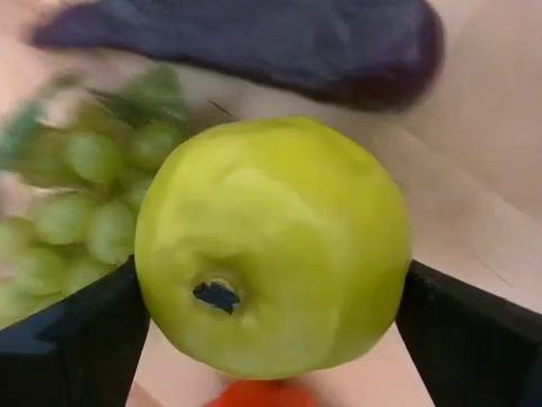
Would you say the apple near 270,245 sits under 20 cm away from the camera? Yep
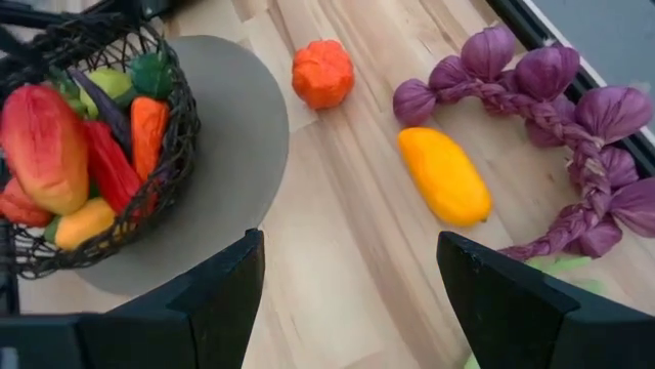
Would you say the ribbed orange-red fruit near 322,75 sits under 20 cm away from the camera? Nope
